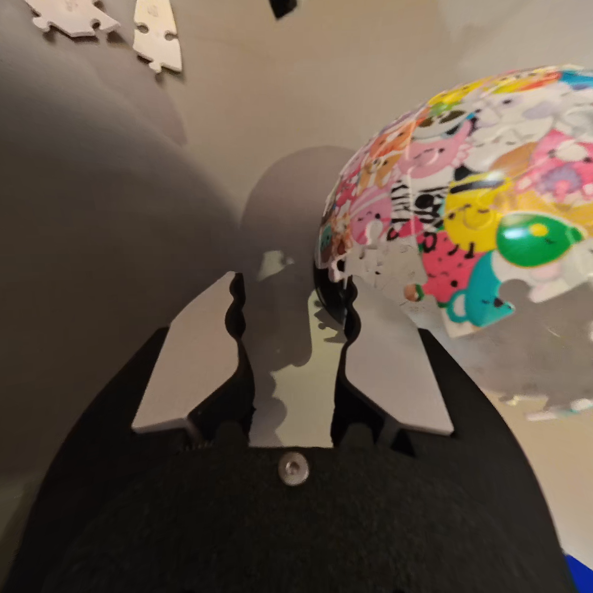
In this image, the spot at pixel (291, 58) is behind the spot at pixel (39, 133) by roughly 3.0 centimetres.
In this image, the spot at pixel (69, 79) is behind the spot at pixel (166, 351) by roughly 5.4 centimetres.
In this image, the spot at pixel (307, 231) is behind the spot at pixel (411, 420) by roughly 10.7 centimetres.
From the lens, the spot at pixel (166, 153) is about 14.6 centimetres away.
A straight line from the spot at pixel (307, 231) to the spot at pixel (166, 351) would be 11.9 centimetres long.
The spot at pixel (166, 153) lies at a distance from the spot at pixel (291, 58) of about 10.1 centimetres.
